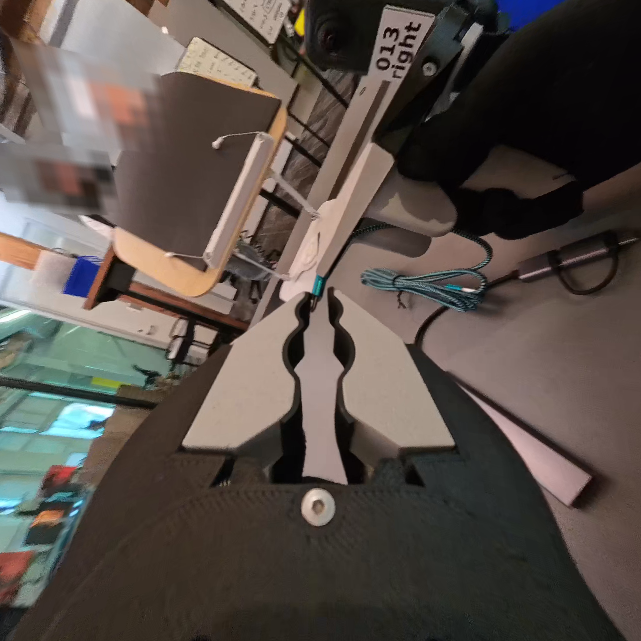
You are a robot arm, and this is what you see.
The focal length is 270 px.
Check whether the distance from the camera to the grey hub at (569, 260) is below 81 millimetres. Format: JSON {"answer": false}
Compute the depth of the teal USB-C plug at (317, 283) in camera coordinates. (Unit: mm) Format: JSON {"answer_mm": 145}
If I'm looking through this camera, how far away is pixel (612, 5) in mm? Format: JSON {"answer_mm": 108}
